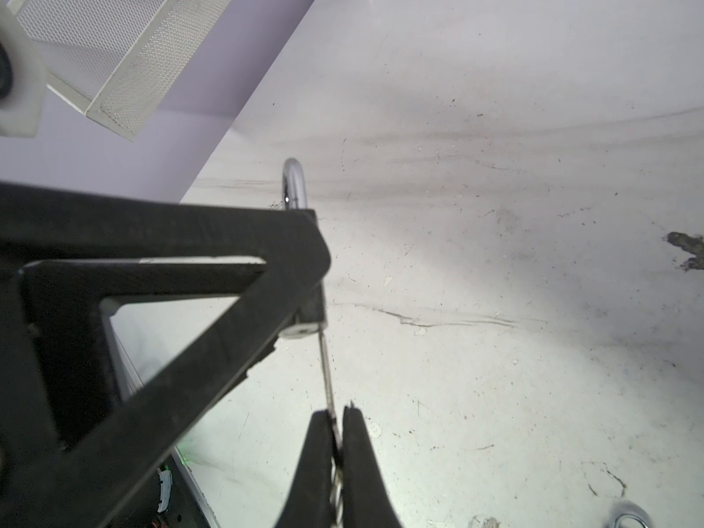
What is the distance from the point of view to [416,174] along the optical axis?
32.4cm

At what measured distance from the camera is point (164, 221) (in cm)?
5.7

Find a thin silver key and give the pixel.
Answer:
(326, 371)

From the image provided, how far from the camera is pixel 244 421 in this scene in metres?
0.318

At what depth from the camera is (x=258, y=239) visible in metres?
0.065

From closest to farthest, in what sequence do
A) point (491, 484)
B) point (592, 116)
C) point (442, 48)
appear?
point (491, 484)
point (592, 116)
point (442, 48)

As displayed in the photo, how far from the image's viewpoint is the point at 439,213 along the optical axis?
1.001ft

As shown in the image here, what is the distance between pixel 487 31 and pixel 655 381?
350 millimetres

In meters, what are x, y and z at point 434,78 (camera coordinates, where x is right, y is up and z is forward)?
(0.095, 0.203, 0.347)

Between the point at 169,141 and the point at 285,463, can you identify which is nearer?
the point at 285,463

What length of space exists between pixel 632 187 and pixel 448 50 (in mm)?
230

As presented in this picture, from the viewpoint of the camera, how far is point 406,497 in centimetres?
25.4

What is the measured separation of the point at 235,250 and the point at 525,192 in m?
0.294

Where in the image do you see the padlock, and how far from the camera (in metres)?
[309,320], 0.073 metres

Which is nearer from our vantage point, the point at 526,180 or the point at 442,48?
the point at 526,180

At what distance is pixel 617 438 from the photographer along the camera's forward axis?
0.223m

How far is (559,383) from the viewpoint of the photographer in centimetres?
24.1

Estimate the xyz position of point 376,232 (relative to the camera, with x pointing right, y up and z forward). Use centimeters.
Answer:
(2.5, 3.3, 32.3)

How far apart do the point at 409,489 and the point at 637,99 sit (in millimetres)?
371
